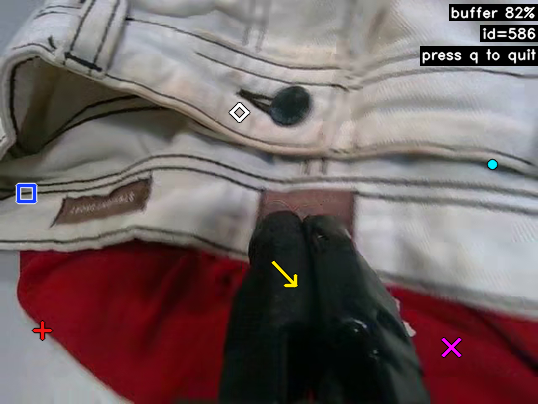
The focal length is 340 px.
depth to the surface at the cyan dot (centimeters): 9.4
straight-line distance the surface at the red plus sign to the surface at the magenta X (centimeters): 13.8
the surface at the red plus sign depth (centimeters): 12.6
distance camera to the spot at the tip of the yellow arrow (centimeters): 6.2
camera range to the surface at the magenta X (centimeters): 8.6
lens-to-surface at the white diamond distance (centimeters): 11.8
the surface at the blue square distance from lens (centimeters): 14.7
